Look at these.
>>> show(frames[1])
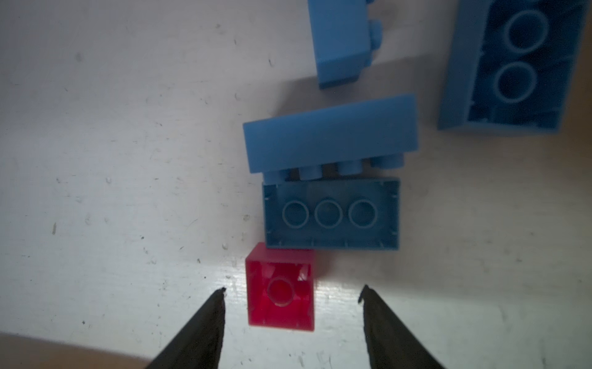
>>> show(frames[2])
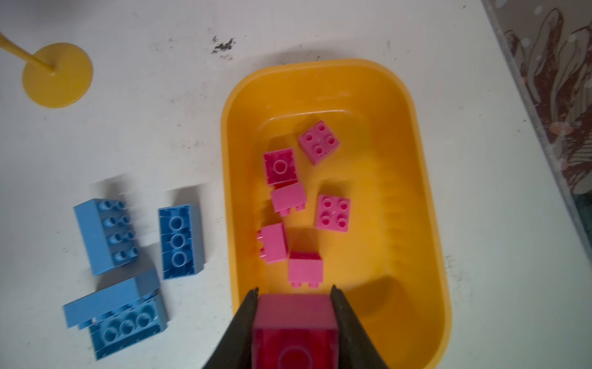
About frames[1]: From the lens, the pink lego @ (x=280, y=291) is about 0.10 metres away.
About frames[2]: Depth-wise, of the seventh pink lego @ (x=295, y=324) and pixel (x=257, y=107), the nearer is the seventh pink lego @ (x=295, y=324).
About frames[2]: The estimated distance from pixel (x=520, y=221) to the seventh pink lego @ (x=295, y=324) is 0.30 metres.
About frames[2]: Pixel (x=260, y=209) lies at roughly 0.22 metres from the camera.
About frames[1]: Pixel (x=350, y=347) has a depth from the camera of 0.12 metres.
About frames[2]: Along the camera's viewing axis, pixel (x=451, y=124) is 0.24 metres out.
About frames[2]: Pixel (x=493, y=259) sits 0.23 metres from the camera.
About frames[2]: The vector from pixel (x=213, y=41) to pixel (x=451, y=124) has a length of 0.30 metres.
